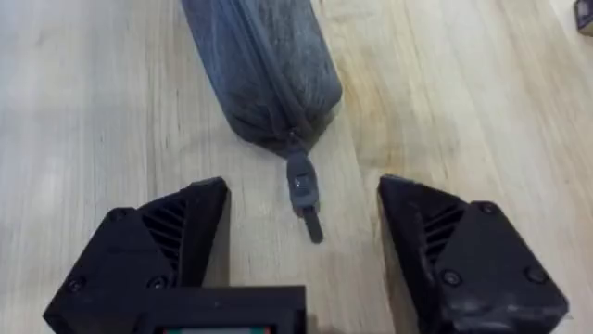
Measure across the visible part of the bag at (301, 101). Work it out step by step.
Actual span ≈ 7.3 cm
Edge pixels: (232, 127), (340, 87)
Span in the image = √((340 - 232)² + (127 - 87)²) = 115 px
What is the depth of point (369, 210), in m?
0.215
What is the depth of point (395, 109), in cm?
23.8
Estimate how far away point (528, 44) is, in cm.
25.8
